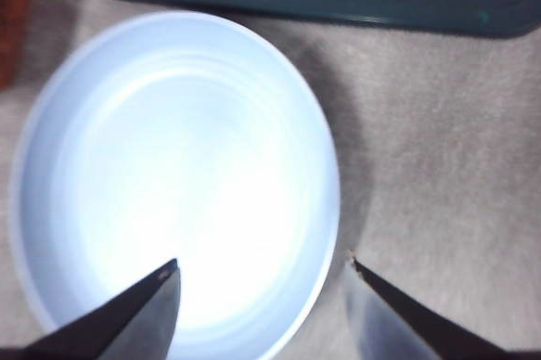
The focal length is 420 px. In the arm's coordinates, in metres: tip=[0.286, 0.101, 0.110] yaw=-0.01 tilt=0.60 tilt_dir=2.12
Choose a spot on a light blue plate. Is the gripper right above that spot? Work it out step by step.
Light blue plate: pixel (70, 191)
Where the gripper would land: (319, 273)
Gap right in the picture ≈ -0.166 m
Gap up in the picture ≈ 0.045 m
Picture right, in the arm's axes = (cos(yaw), sin(yaw)) = (cos(-0.01), sin(-0.01)) = (1.000, -0.010)
Picture up, in the arm's axes = (-sin(yaw), cos(yaw)) = (0.010, 1.000)
Move = gap right × picture right + gap up × picture up = -0.166 × (1.000, -0.010) + 0.045 × (0.010, 1.000) = (-0.166, 0.047) m
Target = tip + move = (0.286, 0.101) + (-0.166, 0.047) = (0.120, 0.148) m
Distance to move = √((-0.166)² + 0.047²) = 0.173 m
Lined up (within 0.02 m)? 0.173 ≥ 0.02, so no
